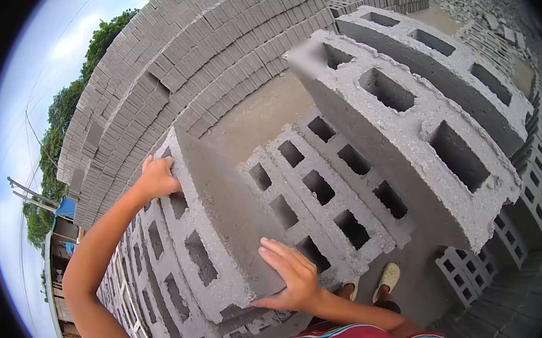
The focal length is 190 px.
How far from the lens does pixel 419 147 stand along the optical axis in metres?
0.149

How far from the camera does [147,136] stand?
2038mm

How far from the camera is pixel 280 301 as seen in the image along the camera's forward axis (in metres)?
0.220

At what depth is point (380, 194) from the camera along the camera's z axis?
331 millimetres

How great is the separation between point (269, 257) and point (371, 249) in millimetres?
199

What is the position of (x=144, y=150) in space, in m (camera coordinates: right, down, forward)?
(-1.713, -0.275, 2.207)

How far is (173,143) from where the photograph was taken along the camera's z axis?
37.0 cm

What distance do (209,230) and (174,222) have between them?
0.093 m

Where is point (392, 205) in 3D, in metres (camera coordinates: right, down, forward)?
(0.231, 0.068, 0.312)

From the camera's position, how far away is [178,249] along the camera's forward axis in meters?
0.252

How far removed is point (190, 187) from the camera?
27.7cm

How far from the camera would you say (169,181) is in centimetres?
29.0

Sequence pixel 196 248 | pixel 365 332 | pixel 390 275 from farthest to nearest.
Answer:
1. pixel 390 275
2. pixel 196 248
3. pixel 365 332

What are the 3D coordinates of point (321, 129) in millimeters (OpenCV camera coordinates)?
(124, -100, 462)

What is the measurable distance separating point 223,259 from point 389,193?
12.36 inches

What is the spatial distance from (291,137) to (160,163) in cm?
31.6

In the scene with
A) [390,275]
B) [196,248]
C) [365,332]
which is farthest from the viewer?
[390,275]

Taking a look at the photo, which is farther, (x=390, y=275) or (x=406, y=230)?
(x=390, y=275)

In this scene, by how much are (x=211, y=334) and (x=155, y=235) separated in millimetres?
227

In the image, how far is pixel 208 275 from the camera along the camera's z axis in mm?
231

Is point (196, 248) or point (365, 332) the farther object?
point (196, 248)

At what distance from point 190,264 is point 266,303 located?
0.116 metres
